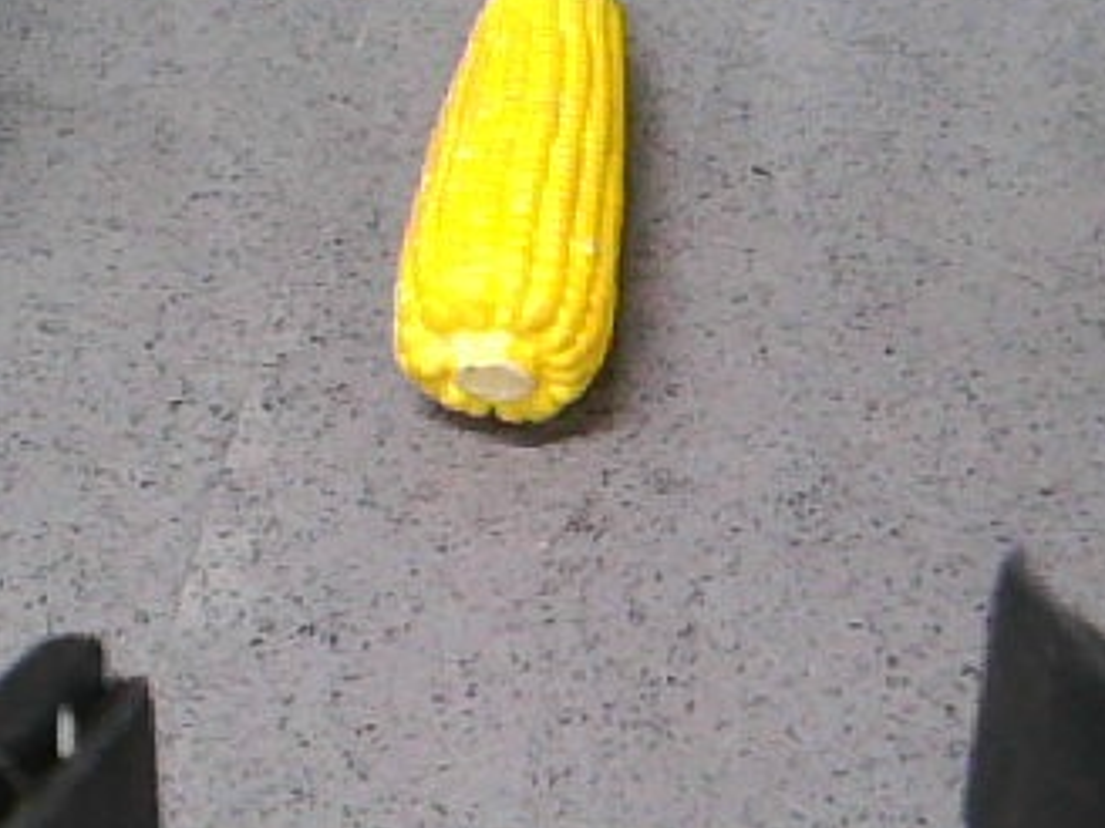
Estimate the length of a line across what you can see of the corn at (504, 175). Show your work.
True span ≈ 4.8 cm
Endpoints: (424, 164), (621, 192)
Span in pixels = √((621 - 424)² + (192 - 164)²) = 199 px
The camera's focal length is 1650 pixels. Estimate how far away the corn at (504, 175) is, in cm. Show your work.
Depth = focal length × true span / span in pixels = 1650 × 4.8 / 199 = 39.8 cm
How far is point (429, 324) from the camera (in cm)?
36.8
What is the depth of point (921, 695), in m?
0.335
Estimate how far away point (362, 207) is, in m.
0.450
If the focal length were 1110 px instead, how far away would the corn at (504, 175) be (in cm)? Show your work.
Depth = focal length × true span / span in pixels = 1110 × 4.8 / 199 = 26.8 cm
